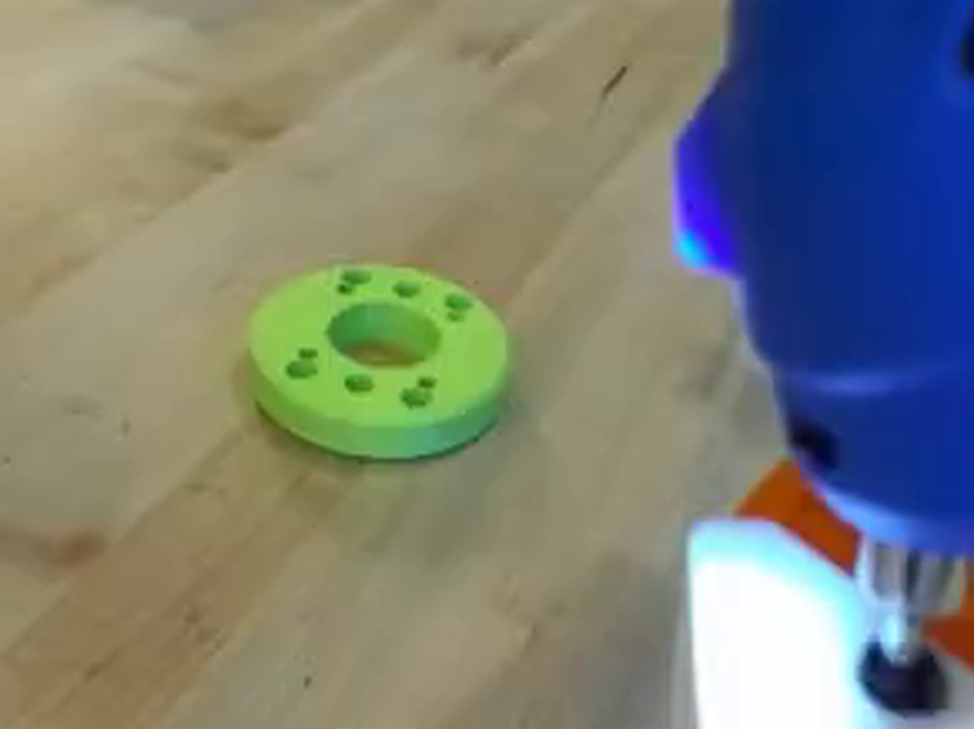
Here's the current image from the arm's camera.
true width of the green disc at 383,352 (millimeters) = 84
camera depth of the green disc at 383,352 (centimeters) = 43
